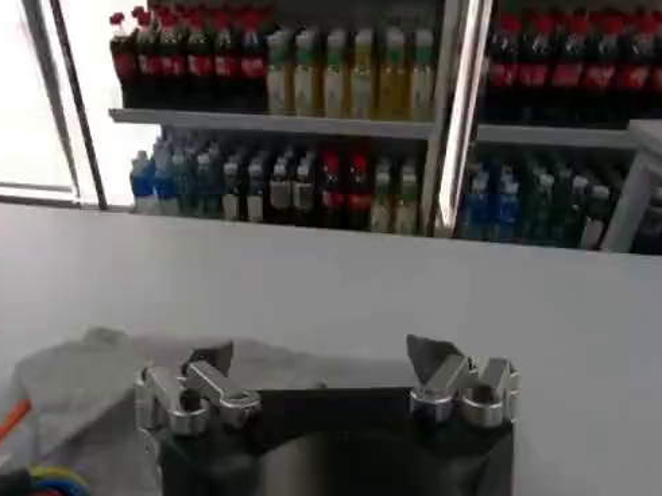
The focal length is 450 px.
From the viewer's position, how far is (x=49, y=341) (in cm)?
31.4

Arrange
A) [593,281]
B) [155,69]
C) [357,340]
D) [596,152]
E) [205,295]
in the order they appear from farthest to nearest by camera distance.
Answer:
[596,152], [155,69], [593,281], [205,295], [357,340]

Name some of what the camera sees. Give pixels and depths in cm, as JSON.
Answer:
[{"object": "white tabletop", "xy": [281, 278], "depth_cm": 39.2}, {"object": "crumpled grey T-shirt", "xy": [77, 390], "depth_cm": 26.1}]

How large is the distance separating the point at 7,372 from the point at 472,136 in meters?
0.98

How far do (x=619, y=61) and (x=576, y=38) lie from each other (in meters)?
0.11

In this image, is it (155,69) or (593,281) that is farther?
(155,69)

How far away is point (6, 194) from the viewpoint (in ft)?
7.31

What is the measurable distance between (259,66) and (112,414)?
1.05 metres

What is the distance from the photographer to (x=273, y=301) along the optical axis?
14.33 inches

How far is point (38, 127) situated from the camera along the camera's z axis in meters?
2.04

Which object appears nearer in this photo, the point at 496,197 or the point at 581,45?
the point at 581,45

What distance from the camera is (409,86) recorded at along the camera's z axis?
111.4 centimetres

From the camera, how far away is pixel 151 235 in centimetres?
45.4

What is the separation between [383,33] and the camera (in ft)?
3.73

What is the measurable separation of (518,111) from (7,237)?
1.09 metres

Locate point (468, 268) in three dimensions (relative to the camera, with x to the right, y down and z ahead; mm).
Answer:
(125, 19, 413)

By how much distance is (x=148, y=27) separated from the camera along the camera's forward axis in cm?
116.6

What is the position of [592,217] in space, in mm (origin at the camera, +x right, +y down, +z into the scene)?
(672, -77, 1174)
